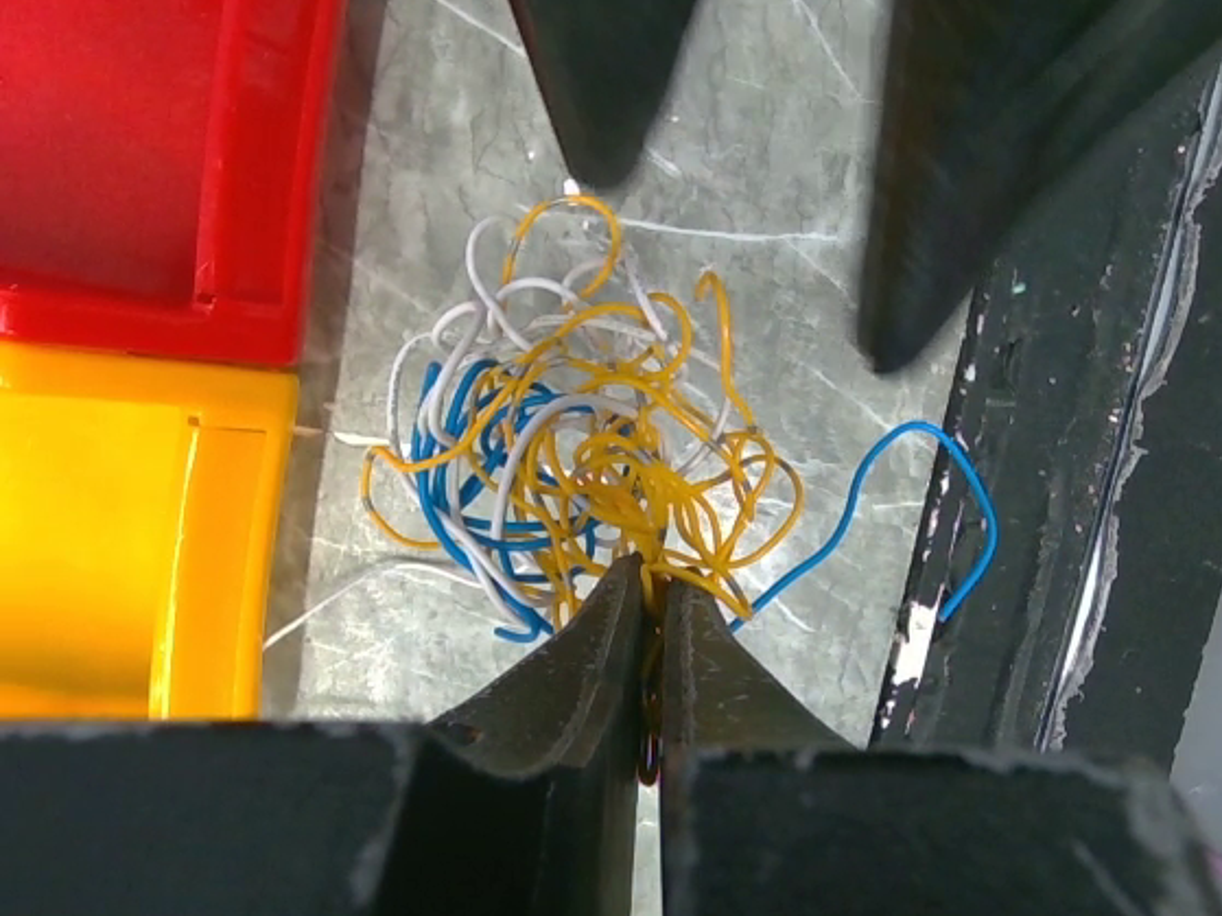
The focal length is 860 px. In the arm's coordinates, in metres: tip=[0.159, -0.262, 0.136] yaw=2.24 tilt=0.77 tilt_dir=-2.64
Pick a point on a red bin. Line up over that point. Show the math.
Red bin: at (154, 127)
Where the gripper would land: (618, 488)
Gap right in the picture: about -0.130 m
Gap up in the picture: about 0.104 m
Picture right, in the arm's axes = (cos(yaw), sin(yaw)) = (cos(2.24), sin(2.24)) = (-0.620, 0.784)
Picture up, in the arm's axes = (-sin(yaw), cos(yaw)) = (-0.784, -0.620)
Move = gap right * picture right + gap up * picture up = -0.130 * (-0.620, 0.784) + 0.104 * (-0.784, -0.620) = (-0.001, -0.166) m
New position = tip + move = (0.159, -0.262) + (-0.001, -0.166) = (0.158, -0.428) m
Distance to move = sqrt((-0.001)^2 + (-0.166)^2) = 0.166 m
Lined up already (within 0.02 m)? 0.166 >= 0.02, so no
